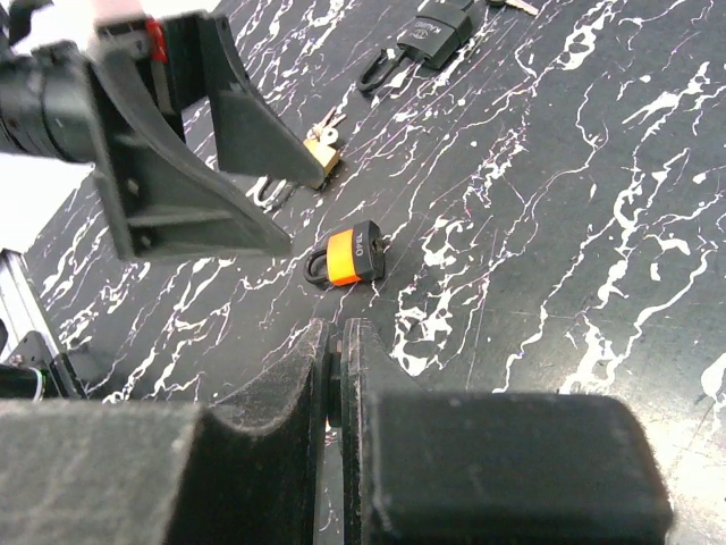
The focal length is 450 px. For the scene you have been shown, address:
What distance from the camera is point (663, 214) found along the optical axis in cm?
27.7

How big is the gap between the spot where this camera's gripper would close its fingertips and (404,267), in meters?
0.204

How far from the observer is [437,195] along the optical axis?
1.180 ft

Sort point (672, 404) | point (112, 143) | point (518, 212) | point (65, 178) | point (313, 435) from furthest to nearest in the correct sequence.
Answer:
point (65, 178), point (518, 212), point (672, 404), point (112, 143), point (313, 435)

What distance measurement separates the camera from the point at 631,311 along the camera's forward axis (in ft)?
0.867

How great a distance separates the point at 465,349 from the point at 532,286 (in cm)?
6.1

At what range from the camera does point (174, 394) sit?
0.409 meters

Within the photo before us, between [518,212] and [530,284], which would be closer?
[530,284]

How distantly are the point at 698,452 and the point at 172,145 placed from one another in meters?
0.300

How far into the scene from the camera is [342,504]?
0.300m

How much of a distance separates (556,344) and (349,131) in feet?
0.909

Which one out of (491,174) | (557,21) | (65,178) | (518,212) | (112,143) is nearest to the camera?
(112,143)

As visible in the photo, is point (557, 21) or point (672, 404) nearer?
point (672, 404)

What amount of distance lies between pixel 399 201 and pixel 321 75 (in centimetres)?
21.1

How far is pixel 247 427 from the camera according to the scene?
43 mm

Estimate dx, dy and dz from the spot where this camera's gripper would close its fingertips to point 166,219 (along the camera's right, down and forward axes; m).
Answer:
(-0.089, -0.045, 0.069)

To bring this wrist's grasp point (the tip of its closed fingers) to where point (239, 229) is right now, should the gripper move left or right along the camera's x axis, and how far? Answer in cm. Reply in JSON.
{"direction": "left", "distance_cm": 5.6}

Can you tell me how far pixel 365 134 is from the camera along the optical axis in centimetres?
42.4

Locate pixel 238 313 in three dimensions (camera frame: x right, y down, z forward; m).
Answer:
(-0.115, 0.034, 0.410)

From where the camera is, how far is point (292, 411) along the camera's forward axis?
0.070 meters

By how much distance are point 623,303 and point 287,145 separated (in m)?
0.236

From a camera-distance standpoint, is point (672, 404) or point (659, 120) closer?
point (672, 404)

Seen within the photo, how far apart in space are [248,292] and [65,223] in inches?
15.88

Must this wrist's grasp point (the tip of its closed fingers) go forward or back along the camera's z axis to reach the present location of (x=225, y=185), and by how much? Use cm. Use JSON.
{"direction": "forward", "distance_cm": 6.8}

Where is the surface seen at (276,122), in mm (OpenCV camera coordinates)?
(-58, -102, 294)

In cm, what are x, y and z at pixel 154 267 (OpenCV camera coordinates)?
(-23.4, -1.0, 49.6)

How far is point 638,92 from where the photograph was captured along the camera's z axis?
315 millimetres
